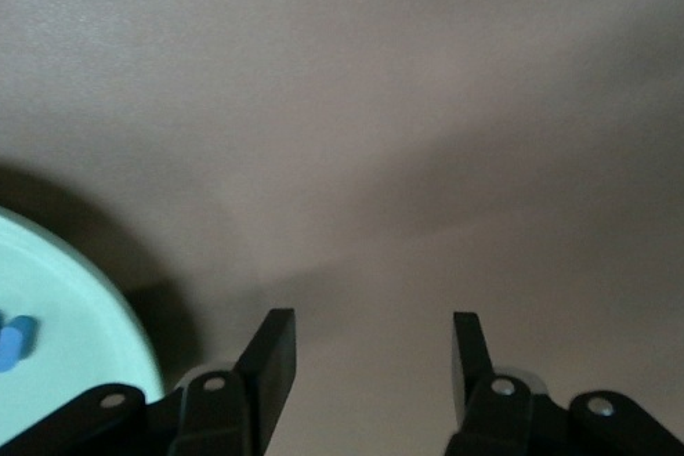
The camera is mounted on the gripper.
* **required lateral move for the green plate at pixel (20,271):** left
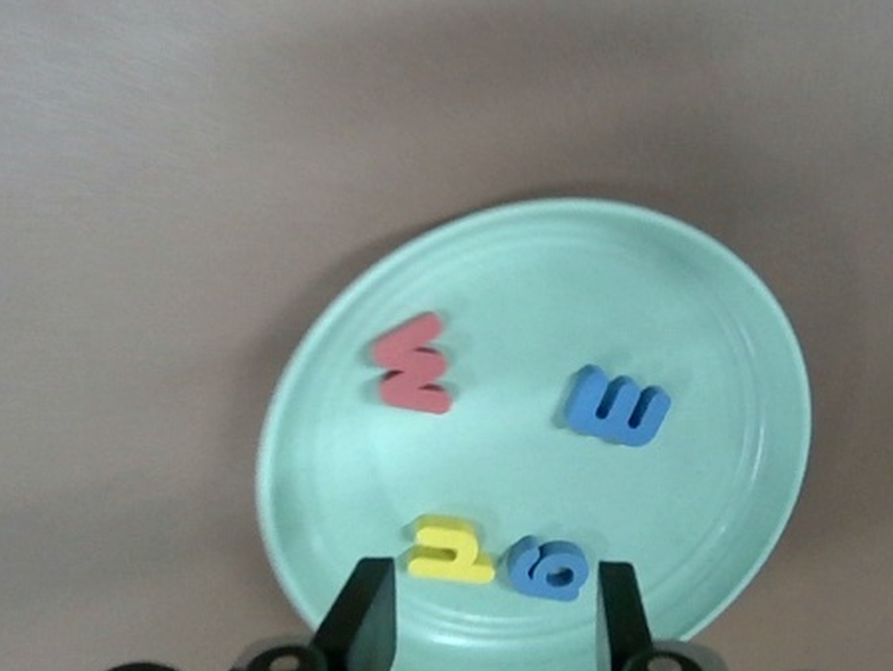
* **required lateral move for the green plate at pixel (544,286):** right
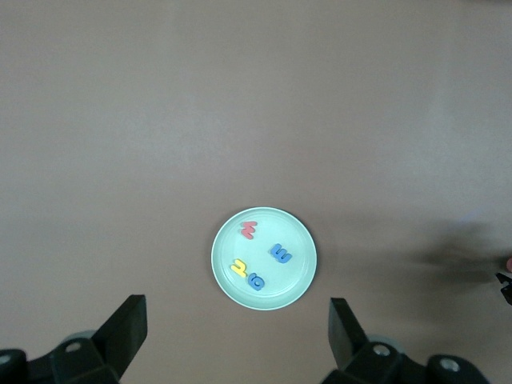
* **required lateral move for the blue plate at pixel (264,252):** right
